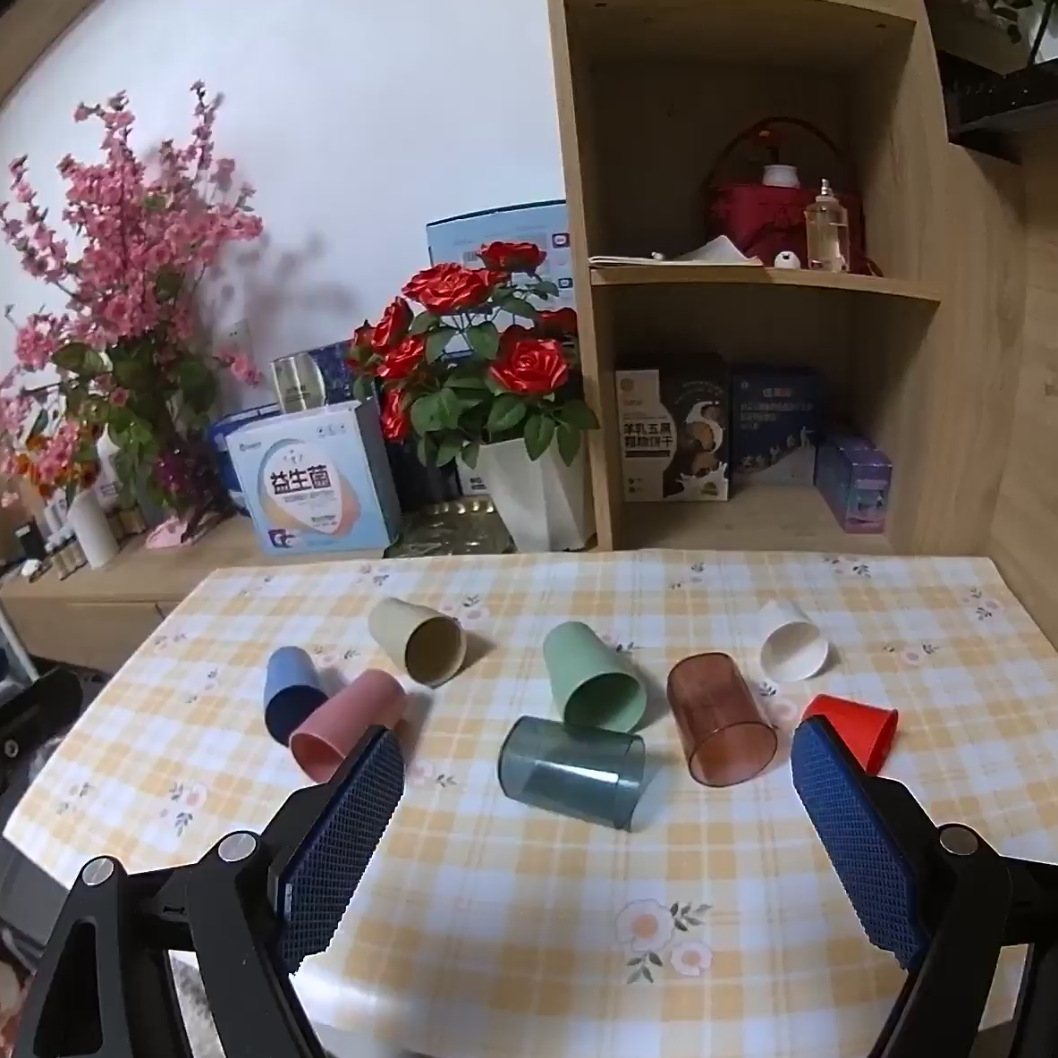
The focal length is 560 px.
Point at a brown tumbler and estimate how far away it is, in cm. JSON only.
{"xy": [728, 743], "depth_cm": 38.1}
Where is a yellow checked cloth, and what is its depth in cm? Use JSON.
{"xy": [698, 945], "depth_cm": 29.3}
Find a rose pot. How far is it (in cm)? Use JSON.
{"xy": [545, 501], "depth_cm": 70.0}
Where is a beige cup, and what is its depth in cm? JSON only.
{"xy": [425, 642], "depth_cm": 52.9}
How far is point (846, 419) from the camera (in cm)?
86.3
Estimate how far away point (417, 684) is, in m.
0.528
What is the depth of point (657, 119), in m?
0.635
